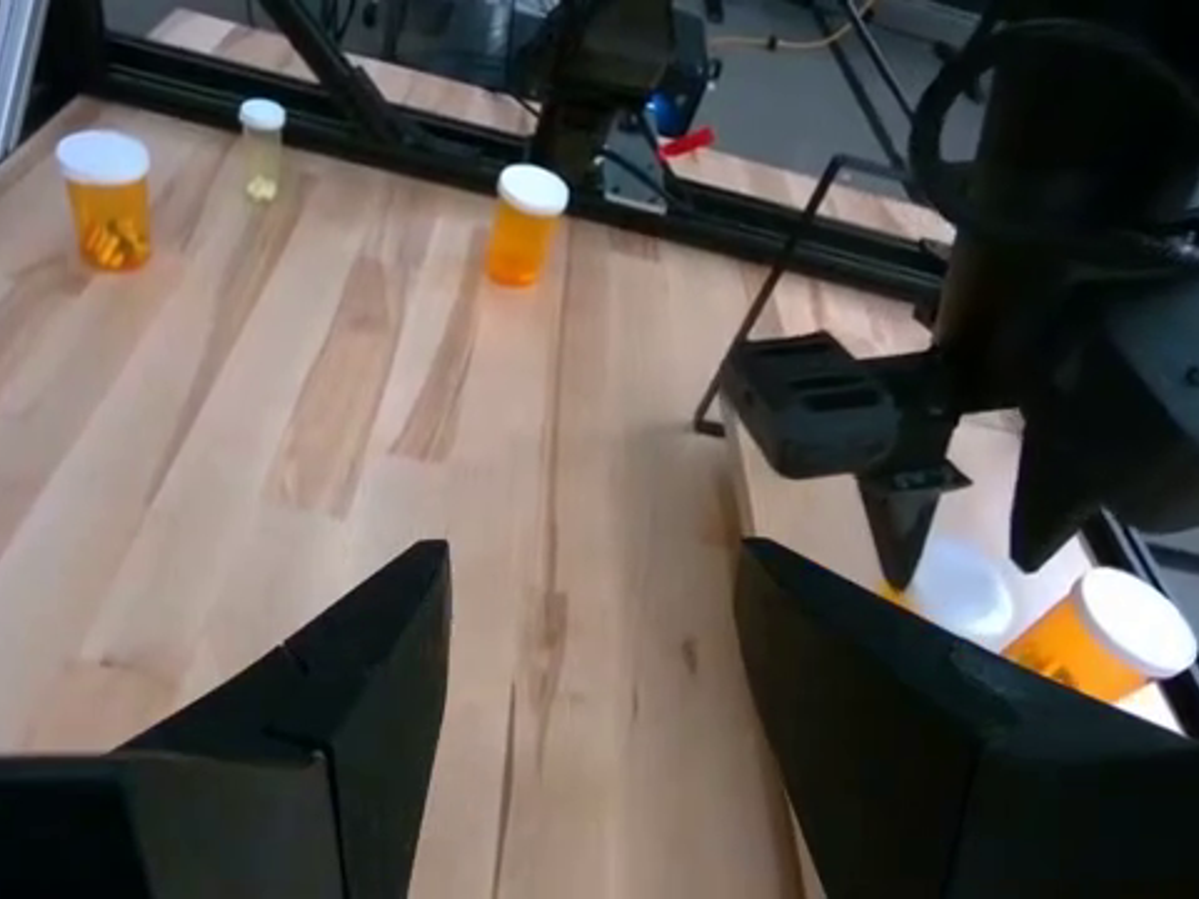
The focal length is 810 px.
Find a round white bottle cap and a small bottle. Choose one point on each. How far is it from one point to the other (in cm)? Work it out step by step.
Round white bottle cap: at (1135, 623), depth ≈ 30.7 cm
Small bottle: at (258, 111), depth ≈ 51.7 cm
Offset across the image ≈ 49.5 cm
Depth offset = 51.7 − 30.7 = 21.0 cm
Total distance = √(offset across the image² + depth offset²) = √(49.5² + 21.0²) = 53.8 cm
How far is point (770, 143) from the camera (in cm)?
308.7
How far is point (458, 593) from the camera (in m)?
0.378
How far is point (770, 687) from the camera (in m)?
0.094
